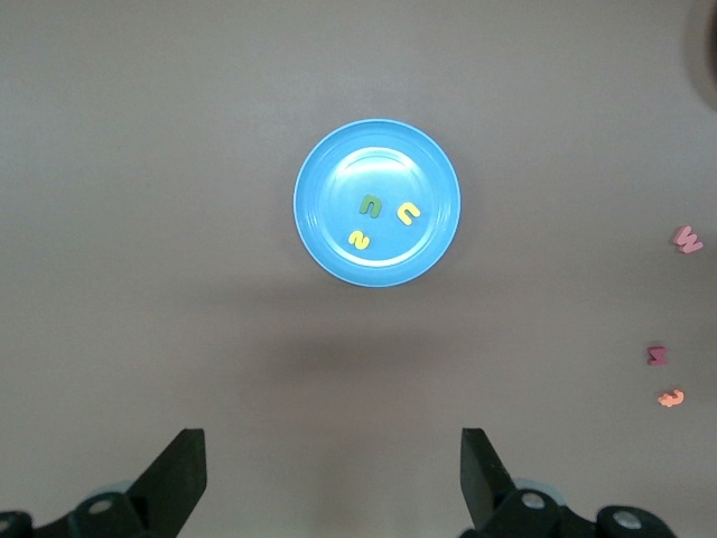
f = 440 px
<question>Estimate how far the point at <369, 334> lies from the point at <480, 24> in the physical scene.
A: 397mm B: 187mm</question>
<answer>A</answer>
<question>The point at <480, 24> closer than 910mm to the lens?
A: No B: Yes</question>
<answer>B</answer>
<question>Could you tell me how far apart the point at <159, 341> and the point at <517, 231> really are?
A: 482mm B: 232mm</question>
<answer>A</answer>
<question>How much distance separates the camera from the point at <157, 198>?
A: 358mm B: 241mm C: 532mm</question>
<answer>C</answer>
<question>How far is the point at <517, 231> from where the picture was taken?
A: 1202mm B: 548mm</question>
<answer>B</answer>
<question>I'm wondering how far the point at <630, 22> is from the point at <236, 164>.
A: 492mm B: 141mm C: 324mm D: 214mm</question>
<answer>A</answer>
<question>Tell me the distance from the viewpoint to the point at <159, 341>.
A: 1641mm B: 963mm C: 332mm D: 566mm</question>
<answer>D</answer>
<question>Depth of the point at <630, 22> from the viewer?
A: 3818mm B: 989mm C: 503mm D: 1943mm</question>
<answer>C</answer>
